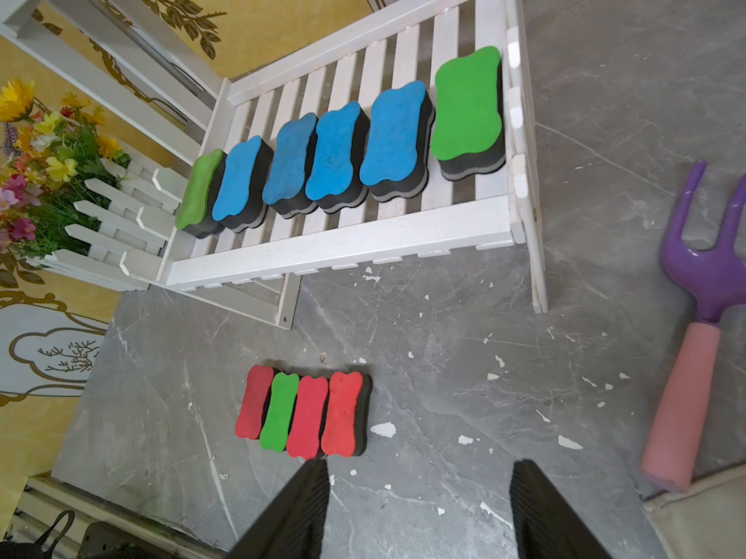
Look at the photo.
How far off is the blue eraser at 333,185 from whoever took this picture in millimeters? 210 mm
The gripper tips — how far from the pink handle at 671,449 in millimeters? 198 mm
Report the horizontal and vertical correction that brings the gripper in line with the blue eraser at 333,185. In millimeters, please. left 53 mm and up 51 mm
